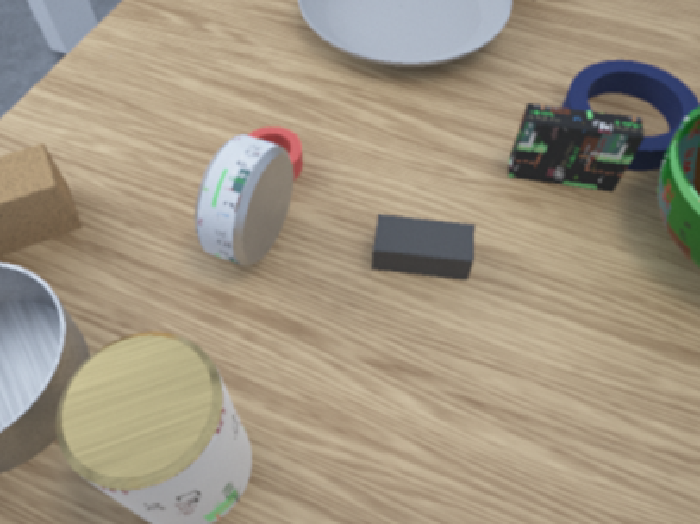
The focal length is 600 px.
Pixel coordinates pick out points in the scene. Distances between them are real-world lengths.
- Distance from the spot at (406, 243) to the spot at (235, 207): 12.0 centimetres
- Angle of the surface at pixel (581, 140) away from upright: 0 degrees
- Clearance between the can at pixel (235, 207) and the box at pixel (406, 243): 6.6 centimetres
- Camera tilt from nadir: 33 degrees
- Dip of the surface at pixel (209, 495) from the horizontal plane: 90 degrees
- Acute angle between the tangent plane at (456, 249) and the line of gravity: 89 degrees
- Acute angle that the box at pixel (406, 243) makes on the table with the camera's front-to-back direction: 83 degrees
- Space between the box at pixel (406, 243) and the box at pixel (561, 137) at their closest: 7.5 centimetres
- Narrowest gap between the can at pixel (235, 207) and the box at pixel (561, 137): 16.9 centimetres
